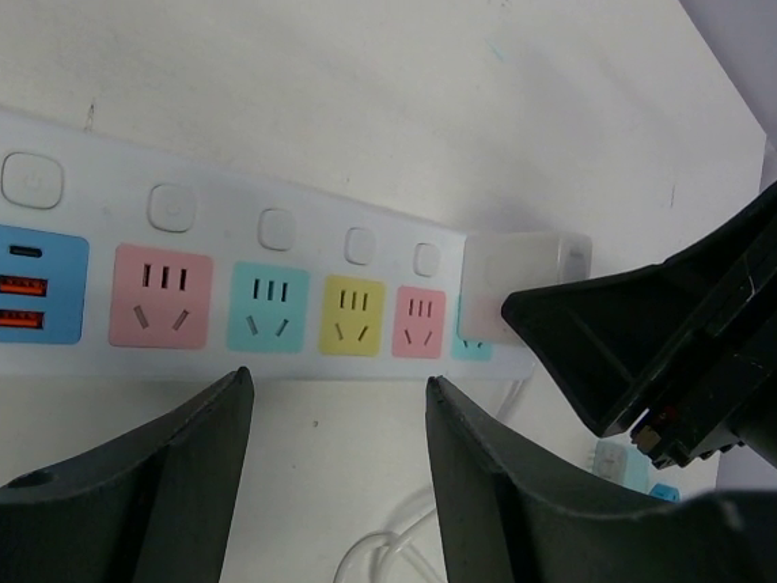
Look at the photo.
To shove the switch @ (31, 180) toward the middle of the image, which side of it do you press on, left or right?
left
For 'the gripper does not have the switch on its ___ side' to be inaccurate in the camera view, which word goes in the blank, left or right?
left
